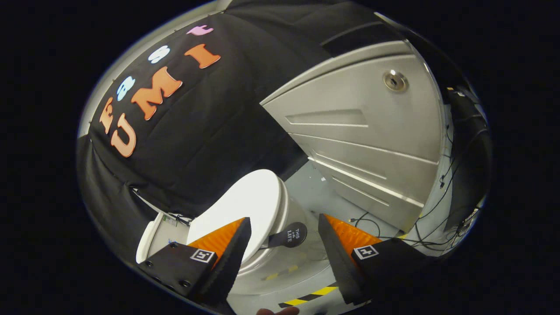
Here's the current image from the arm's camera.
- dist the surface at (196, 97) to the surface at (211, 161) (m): 0.328
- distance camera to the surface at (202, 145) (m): 0.530
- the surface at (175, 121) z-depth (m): 0.442
